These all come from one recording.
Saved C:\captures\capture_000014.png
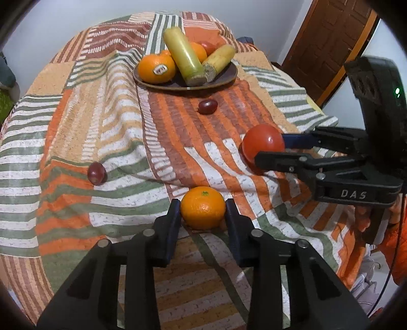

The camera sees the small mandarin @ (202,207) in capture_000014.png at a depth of 10 centimetres.
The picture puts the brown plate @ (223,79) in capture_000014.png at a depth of 23 centimetres.
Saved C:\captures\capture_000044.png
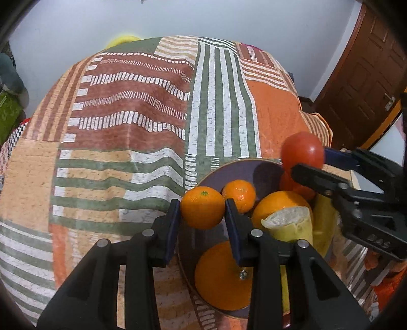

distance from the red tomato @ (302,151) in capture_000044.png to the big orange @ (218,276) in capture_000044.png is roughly 12 centimetres
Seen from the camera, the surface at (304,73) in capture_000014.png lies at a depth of 144 centimetres.
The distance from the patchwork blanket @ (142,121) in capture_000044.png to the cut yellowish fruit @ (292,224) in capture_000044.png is 18 centimetres.
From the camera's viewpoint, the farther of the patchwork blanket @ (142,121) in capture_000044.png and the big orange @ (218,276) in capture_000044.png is the patchwork blanket.
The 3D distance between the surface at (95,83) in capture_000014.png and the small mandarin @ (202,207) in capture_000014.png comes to 29 centimetres.
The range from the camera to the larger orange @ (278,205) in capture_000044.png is 12 centimetres.
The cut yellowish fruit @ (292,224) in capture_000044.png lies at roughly 7 centimetres from the camera.
